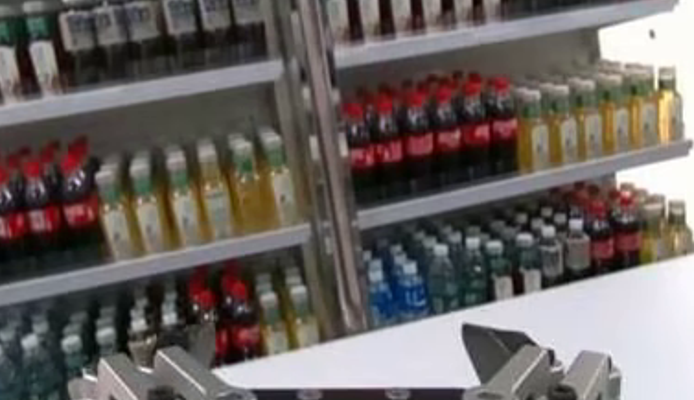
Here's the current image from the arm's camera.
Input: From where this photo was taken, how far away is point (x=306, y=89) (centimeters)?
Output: 119.3 centimeters
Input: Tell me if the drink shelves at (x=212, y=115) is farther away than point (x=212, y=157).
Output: yes
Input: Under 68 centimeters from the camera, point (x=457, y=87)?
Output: no
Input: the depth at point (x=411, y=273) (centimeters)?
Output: 141.3 centimeters
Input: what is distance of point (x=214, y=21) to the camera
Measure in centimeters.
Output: 125.0 centimeters
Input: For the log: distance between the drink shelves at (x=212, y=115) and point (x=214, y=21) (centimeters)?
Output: 32.9 centimeters
